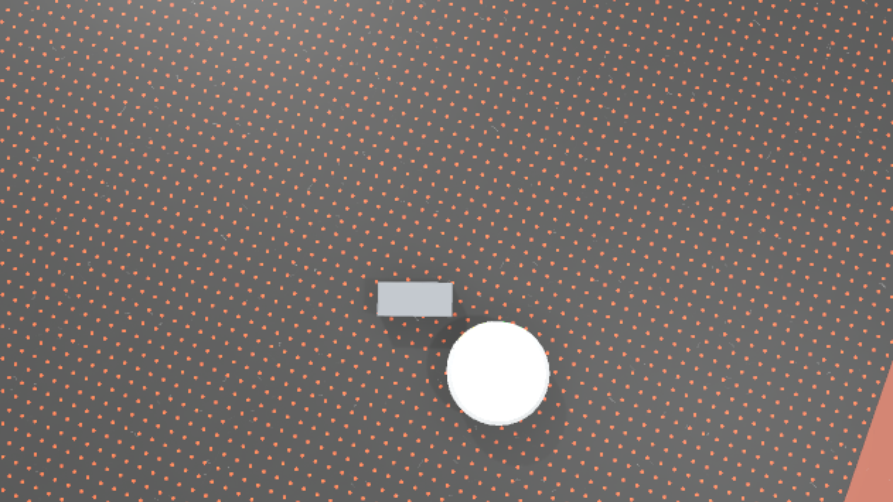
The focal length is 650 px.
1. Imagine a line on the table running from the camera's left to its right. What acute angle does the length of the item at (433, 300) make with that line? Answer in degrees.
1
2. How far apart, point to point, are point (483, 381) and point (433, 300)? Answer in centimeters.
8
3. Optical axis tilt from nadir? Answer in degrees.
6
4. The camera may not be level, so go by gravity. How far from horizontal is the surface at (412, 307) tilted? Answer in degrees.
0
